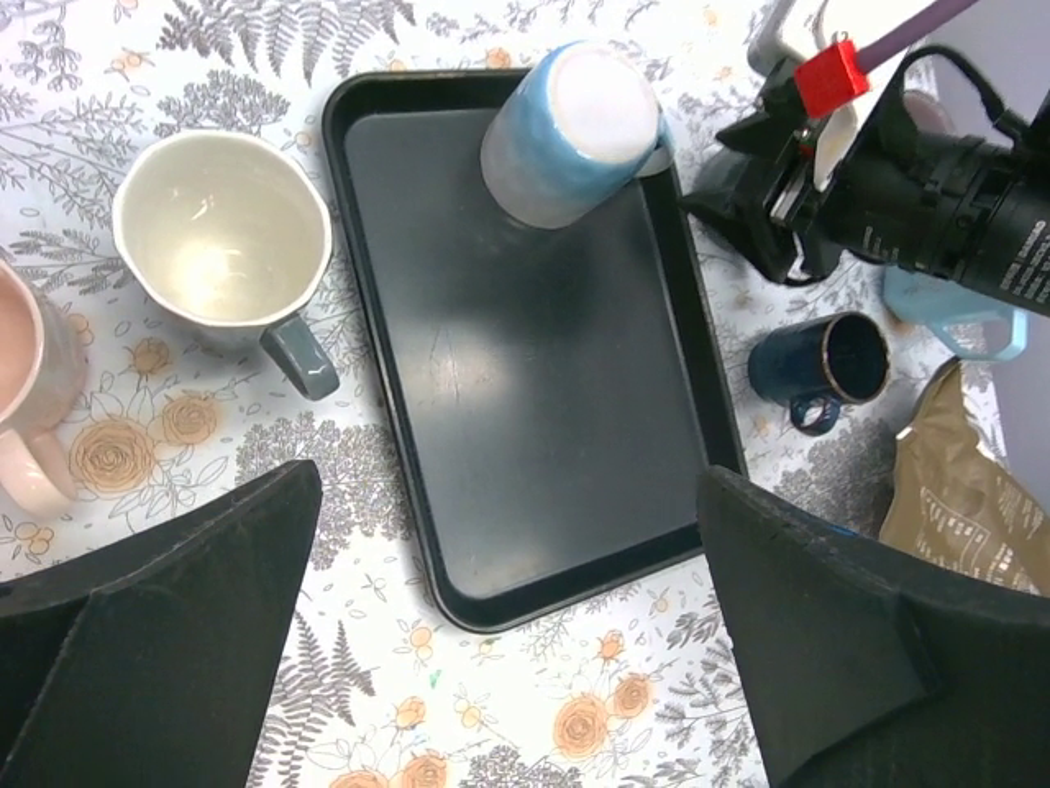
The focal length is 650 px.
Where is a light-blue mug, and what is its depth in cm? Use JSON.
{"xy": [924, 299], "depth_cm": 52.0}
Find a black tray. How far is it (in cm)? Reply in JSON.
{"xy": [552, 373], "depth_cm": 43.3}
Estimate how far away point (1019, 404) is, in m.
0.62
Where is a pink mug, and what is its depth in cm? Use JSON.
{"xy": [41, 352], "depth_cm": 25.4}
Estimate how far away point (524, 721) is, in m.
0.41
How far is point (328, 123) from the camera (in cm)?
36.8
